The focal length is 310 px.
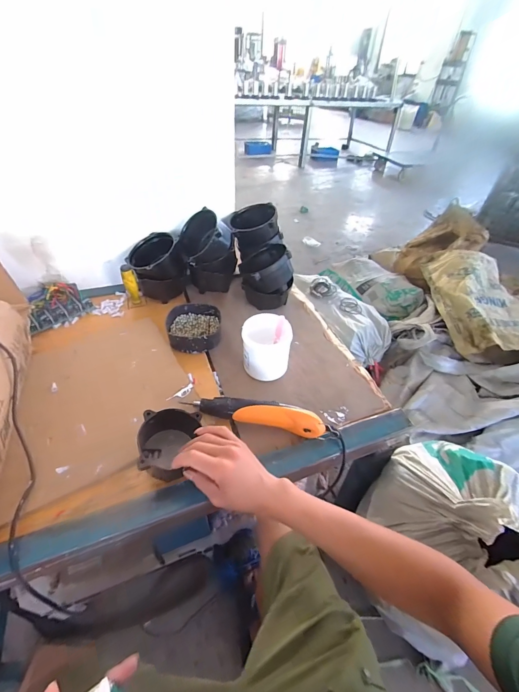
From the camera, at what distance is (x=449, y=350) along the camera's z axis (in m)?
1.645

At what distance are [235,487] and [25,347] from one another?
506 mm

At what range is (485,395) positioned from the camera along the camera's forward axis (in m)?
1.475

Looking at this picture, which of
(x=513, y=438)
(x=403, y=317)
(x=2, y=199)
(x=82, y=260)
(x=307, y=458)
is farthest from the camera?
(x=403, y=317)

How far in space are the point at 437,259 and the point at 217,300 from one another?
1.674m

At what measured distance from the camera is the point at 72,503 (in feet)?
1.511

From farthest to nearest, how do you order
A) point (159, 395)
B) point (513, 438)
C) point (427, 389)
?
point (427, 389)
point (513, 438)
point (159, 395)

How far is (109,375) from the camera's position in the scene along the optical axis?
24.81 inches

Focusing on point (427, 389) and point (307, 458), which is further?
point (427, 389)

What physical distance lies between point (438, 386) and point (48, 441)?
1425mm

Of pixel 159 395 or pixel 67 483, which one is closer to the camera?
pixel 67 483

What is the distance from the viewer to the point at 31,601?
78.1 cm

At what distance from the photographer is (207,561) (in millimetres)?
1013

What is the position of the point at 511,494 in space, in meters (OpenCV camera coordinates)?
(0.436, 0.257, 0.544)

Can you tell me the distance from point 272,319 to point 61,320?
1.695 ft

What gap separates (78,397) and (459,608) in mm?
639

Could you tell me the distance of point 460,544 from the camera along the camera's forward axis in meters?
0.534

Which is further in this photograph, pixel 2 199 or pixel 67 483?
pixel 2 199

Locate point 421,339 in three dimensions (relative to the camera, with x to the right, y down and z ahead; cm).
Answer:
(82.2, -3.4, 159.8)

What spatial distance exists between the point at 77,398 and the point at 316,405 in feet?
1.490

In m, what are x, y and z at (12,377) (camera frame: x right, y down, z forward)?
(-0.410, 0.052, 0.522)

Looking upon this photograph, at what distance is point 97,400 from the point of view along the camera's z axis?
23.15 inches

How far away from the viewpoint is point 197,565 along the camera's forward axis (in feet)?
3.303
